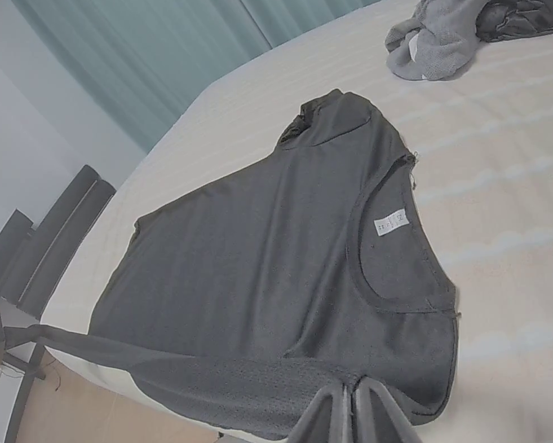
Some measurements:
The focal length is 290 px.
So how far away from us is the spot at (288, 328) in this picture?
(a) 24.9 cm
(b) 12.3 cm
(a) 24.9 cm

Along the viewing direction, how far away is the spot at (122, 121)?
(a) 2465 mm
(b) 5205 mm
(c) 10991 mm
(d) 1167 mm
(a) 2465 mm

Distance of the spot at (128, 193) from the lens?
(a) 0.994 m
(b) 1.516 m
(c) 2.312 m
(a) 0.994 m

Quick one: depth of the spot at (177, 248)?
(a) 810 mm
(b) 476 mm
(b) 476 mm

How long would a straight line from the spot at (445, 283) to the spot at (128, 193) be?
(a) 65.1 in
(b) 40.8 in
(b) 40.8 in

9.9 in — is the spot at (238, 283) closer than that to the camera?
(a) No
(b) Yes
(a) No

